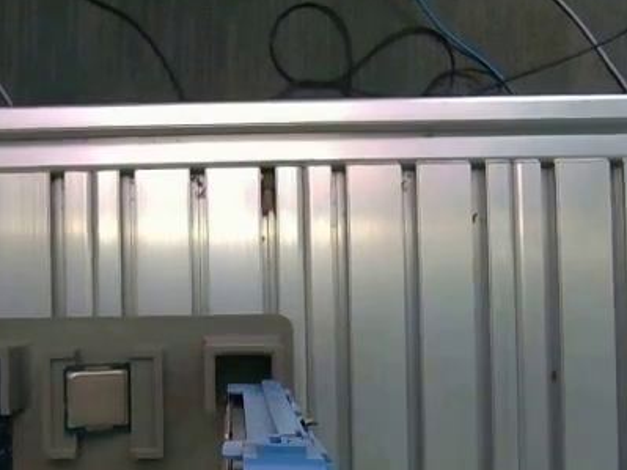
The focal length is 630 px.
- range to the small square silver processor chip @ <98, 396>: 32 cm
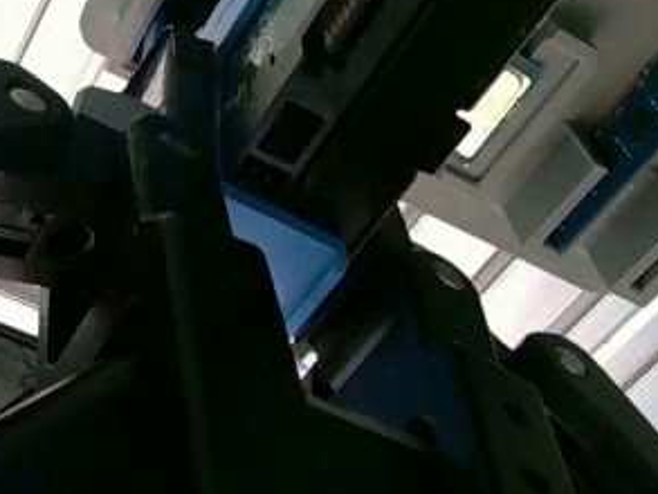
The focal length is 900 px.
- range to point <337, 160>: 12 cm
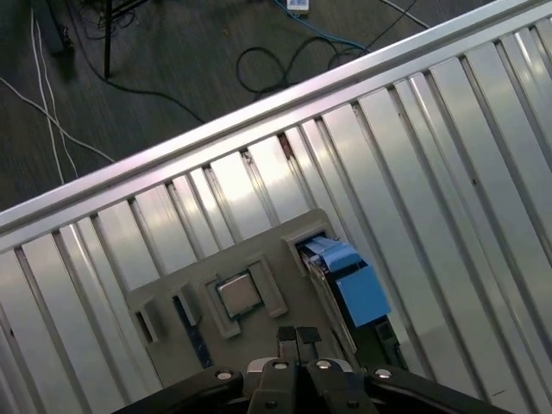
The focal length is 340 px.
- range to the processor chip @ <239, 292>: 31 cm
